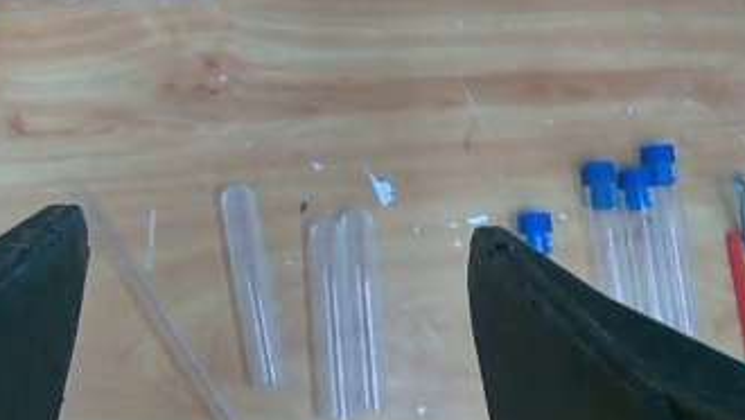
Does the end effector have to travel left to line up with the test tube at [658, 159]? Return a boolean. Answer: false
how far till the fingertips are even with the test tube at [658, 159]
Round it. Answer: That'd be 0.15 m.
